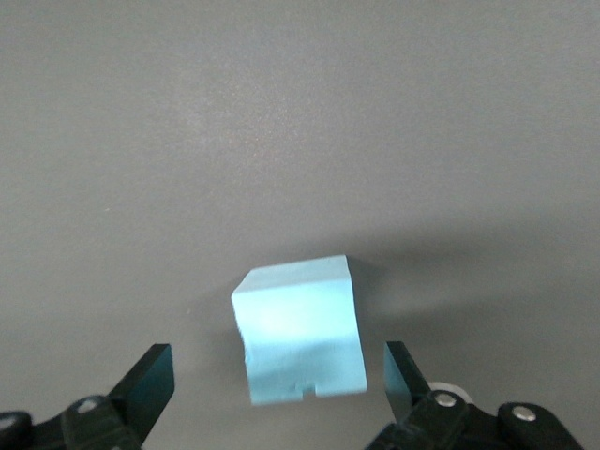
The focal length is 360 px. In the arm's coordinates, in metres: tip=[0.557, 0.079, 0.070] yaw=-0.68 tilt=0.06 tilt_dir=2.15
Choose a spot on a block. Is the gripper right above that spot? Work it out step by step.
Block: at (300, 334)
Spot straight below the gripper: (282, 359)
Offset right in the picture ≈ 0.008 m
Offset up in the picture ≈ 0.012 m
Picture right, in the arm's axes = (cos(yaw), sin(yaw)) = (cos(-0.68), sin(-0.68)) = (0.778, -0.629)
Picture up, in the arm's axes = (-sin(yaw), cos(yaw)) = (0.629, 0.778)
Move = offset right × picture right + offset up × picture up = 0.008 × (0.778, -0.629) + 0.012 × (0.629, 0.778) = (0.014, 0.004) m
Target = tip + move = (0.557, 0.079) + (0.014, 0.004) = (0.571, 0.083) m
Distance to move = √(0.014² + 0.004²) = 0.015 m
Lined up (within 0.02 m)? 0.015 < 0.02, so yes
